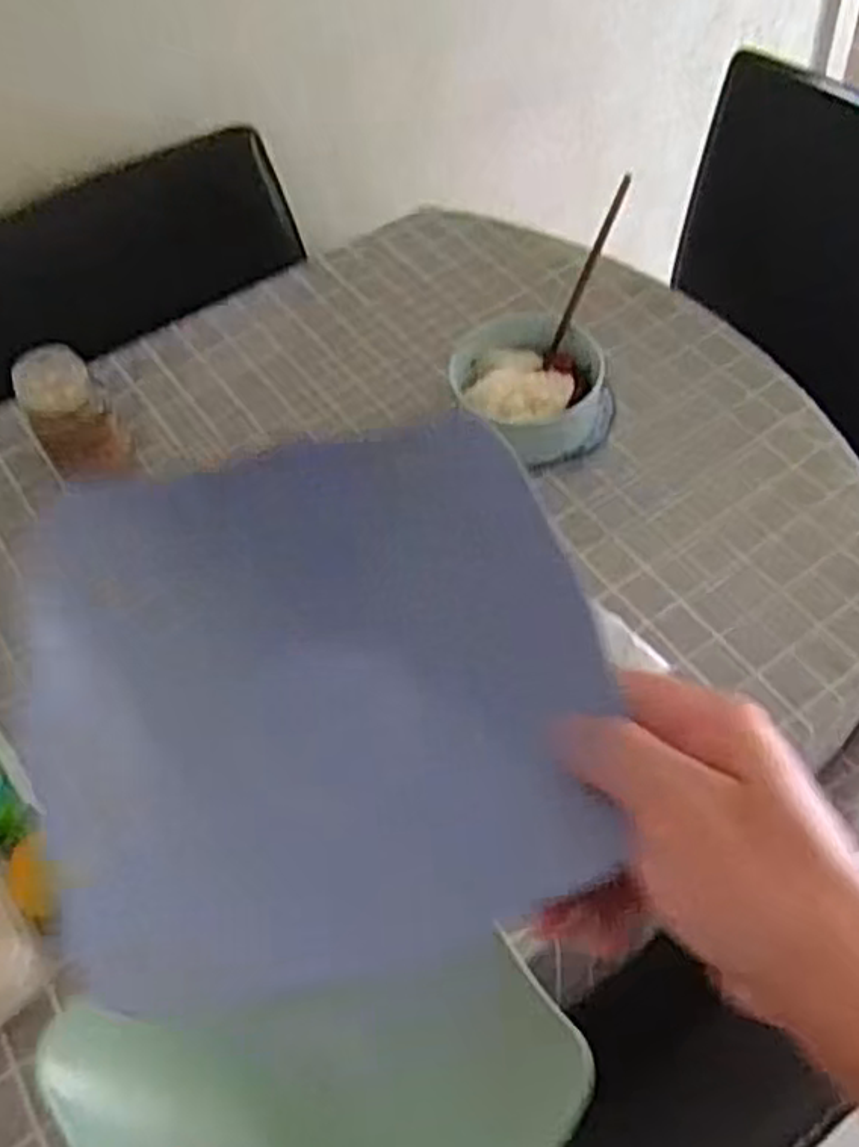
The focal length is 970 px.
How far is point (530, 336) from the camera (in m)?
0.94
